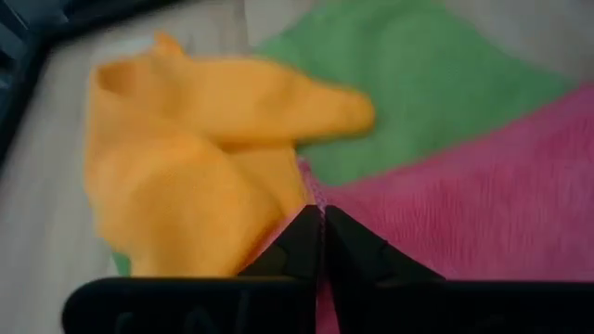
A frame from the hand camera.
Which would the camera see as farther away: point [102, 178] or point [511, 33]? That's point [511, 33].
Depth to point [373, 124], please. In mm, please. Point [373, 124] sits about 190 millimetres away.
Estimate the camera's range to point [550, 35]. In mm, please. The camera is 205 millimetres from point [550, 35].
camera to point [567, 47] distance pls
In mm, please. That's 198 millimetres.
